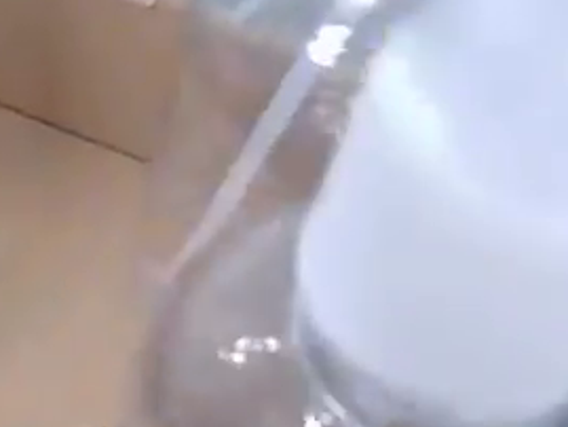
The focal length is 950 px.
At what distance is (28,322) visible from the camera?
18.1cm

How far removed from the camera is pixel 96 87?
193mm

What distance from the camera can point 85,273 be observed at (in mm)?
188

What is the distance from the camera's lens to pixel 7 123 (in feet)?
0.658

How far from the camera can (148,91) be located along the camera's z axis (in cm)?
19.1

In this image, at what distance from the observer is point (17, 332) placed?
18.0cm
